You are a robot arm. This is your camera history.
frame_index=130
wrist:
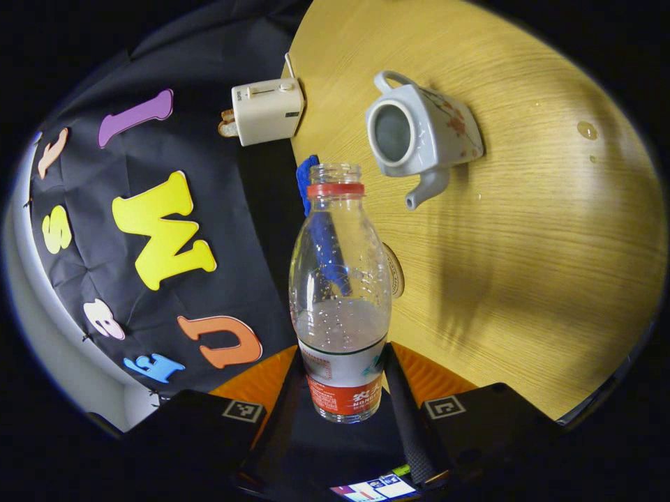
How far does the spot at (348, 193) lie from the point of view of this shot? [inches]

4.1 in

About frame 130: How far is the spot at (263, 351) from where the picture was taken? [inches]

25.0 in

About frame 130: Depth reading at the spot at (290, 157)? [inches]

21.1 in

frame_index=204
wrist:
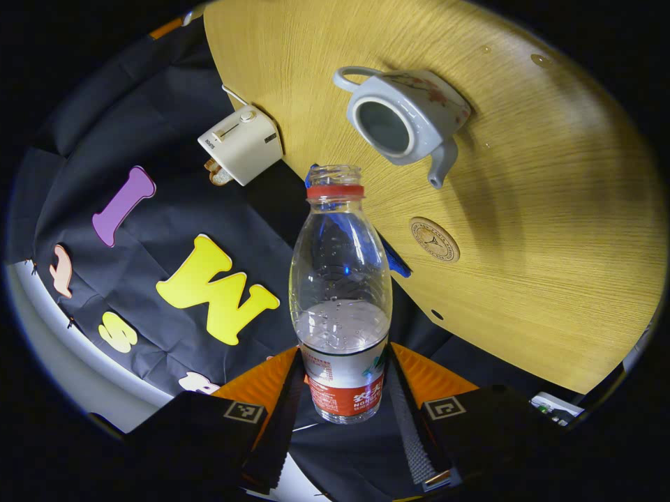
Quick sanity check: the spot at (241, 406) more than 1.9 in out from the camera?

yes

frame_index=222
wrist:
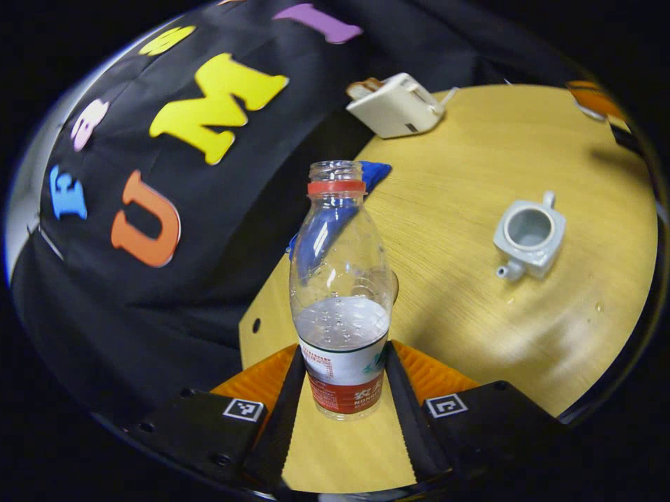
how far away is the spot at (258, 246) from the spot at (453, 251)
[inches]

19.2 in

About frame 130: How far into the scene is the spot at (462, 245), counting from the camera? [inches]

6.9 in

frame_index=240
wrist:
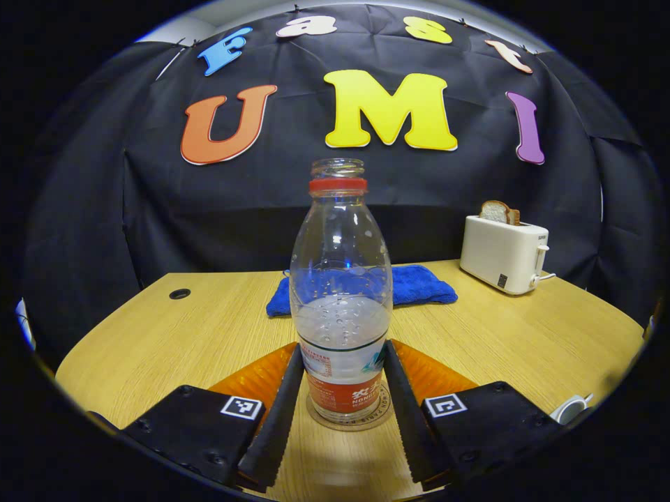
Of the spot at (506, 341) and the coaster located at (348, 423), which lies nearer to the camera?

the coaster located at (348, 423)

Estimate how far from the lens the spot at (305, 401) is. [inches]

6.6 in

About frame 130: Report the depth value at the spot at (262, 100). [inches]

11.6 in

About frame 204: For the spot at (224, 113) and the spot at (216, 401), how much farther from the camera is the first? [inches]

16.9 in

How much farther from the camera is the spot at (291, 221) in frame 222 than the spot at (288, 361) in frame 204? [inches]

18.1 in

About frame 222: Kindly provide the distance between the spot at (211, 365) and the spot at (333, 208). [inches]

33.0 in

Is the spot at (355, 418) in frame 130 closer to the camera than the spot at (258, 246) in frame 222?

yes

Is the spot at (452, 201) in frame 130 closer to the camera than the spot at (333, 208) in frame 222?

no

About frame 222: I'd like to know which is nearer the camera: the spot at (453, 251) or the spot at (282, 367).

the spot at (282, 367)

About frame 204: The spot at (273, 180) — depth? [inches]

21.2 in

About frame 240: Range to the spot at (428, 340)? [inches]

9.9 in

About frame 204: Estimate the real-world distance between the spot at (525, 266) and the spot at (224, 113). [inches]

31.7 in

